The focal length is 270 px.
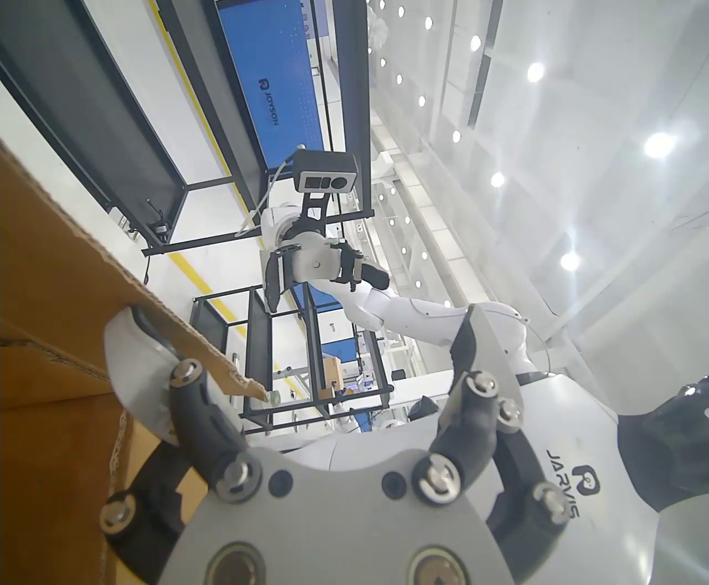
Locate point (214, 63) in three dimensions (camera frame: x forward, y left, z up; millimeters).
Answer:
(645, 320, 604)

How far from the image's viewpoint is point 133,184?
760mm

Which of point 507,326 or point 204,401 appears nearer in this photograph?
point 204,401

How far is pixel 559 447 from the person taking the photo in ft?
0.995

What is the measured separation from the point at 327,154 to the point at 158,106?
7.750 ft

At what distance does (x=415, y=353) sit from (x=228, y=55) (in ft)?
16.603

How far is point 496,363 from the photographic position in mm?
91

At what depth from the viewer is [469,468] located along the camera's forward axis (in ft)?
0.200

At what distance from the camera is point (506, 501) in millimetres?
67

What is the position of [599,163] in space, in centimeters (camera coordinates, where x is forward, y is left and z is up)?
(307.5, -327.6, 168.9)

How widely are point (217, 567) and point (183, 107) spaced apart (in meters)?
2.977

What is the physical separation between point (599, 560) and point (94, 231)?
78.3cm

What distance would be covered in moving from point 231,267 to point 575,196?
4558mm

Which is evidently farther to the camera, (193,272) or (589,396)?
(193,272)

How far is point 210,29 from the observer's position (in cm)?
65.3

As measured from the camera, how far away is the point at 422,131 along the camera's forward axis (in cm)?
515.1

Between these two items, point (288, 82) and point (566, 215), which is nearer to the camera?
point (288, 82)

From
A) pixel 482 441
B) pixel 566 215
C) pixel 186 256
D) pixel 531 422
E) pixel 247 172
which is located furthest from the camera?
pixel 566 215

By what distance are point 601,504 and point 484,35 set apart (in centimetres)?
531.8

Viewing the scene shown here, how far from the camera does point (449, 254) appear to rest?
16.971 feet

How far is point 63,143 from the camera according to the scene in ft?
1.793

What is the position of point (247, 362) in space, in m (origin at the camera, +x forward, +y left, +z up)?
(1.397, 0.481, -0.342)

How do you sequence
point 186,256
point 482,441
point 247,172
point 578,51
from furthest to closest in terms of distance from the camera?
point 578,51, point 186,256, point 247,172, point 482,441
